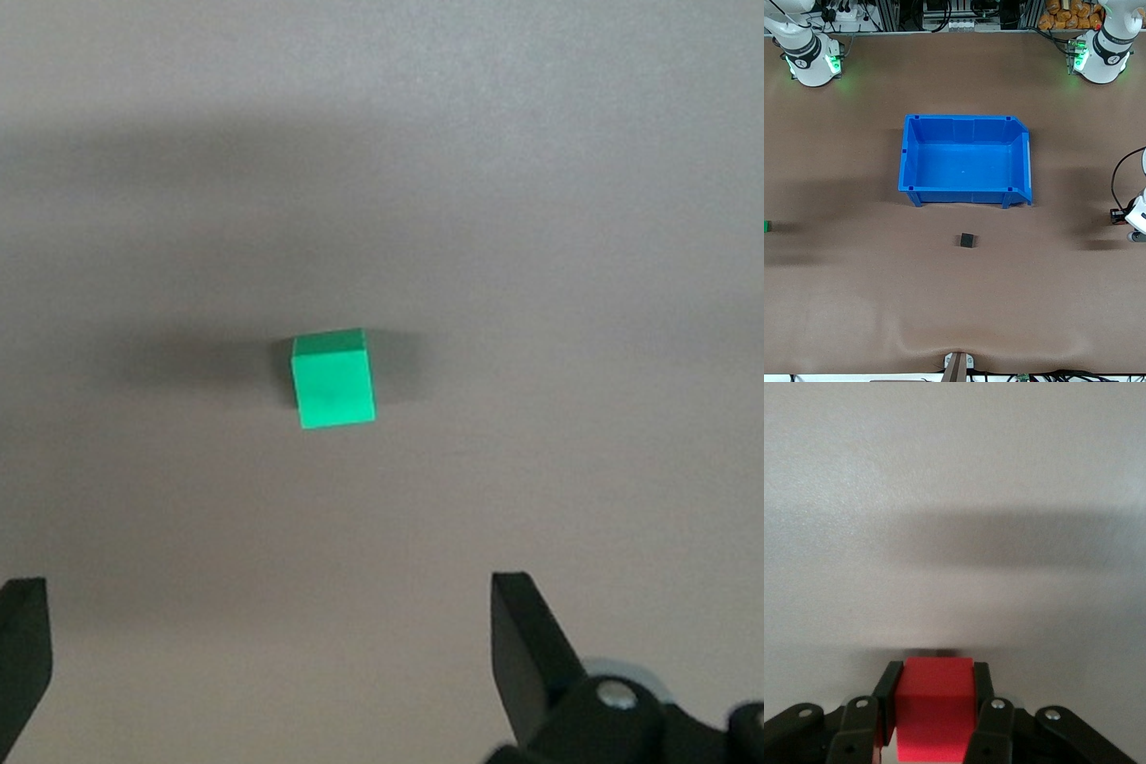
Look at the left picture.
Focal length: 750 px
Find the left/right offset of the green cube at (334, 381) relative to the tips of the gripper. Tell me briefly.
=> Maybe 0.019m right.
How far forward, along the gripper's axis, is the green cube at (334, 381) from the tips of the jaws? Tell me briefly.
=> Roughly 0.189m ahead of the tips.
